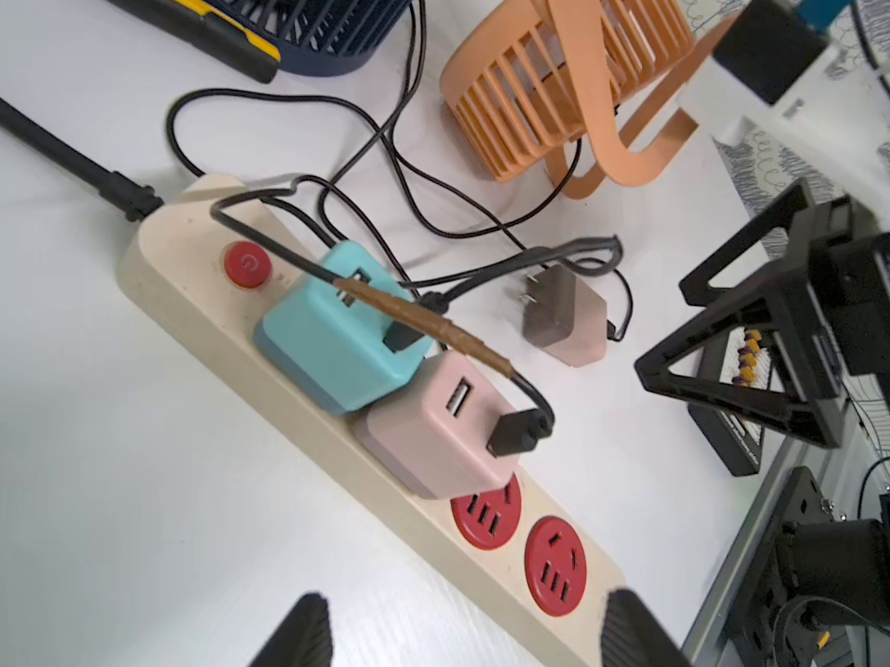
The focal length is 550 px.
Which object is closer to the gripper's fingertips in 3D space, the adapter at (568, 310) or the plug at (426, 430)? Return JSON.
Answer:
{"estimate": "plug"}
which direction does the orange desk fan at (589, 30) have to move sideways to be centered in the pic? Return JSON.
Answer:
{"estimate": "left"}
If the camera-carrying gripper advances 500 millimetres, do the fingertips stop short of the point even with the orange desk fan at (589, 30)? Return JSON.
Answer:
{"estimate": false}
